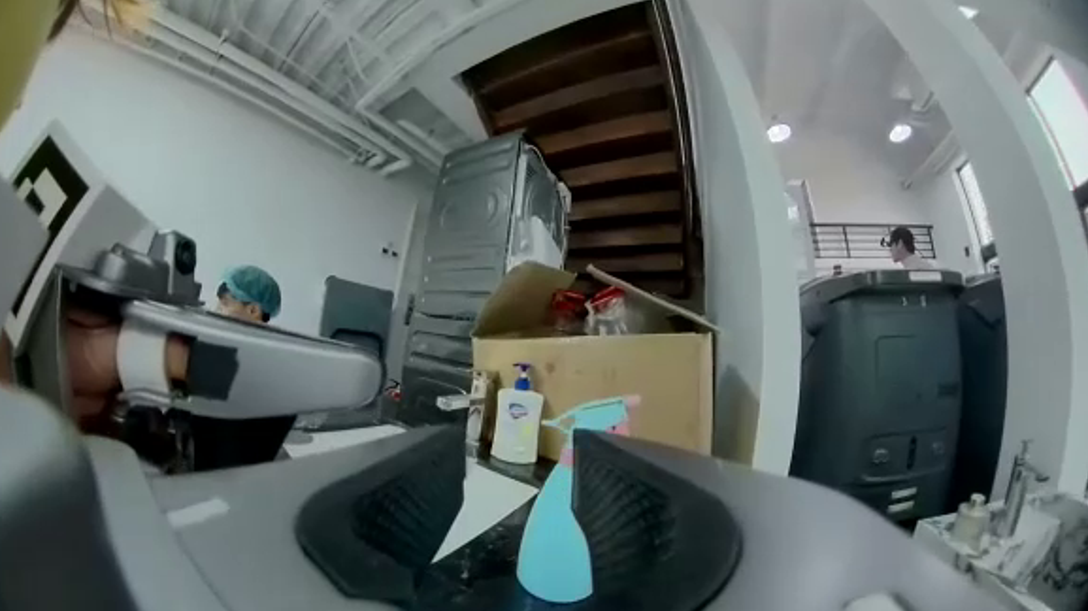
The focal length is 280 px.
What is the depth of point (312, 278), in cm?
209.8
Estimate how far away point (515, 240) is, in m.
1.103
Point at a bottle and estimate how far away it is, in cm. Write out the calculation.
Pixel: (517, 427)
Edges: (496, 411), (541, 416)
Size in pixels = sqrt((541 - 496)**2 + (416 - 411)**2) = 45 px
Real size ~ 9.0 cm
Distance = focal length * real size / size in pixels = 280 * 9.0 / 45 = 56.0 cm
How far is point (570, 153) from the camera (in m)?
1.841
